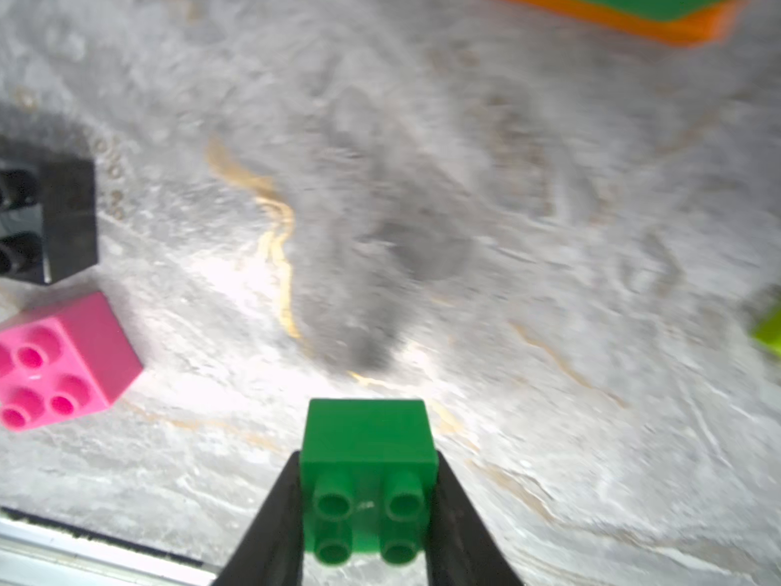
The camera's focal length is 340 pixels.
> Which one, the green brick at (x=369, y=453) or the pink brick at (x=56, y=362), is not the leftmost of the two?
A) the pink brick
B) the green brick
B)
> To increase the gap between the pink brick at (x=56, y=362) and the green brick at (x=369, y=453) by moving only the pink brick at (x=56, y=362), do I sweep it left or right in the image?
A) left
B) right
A)
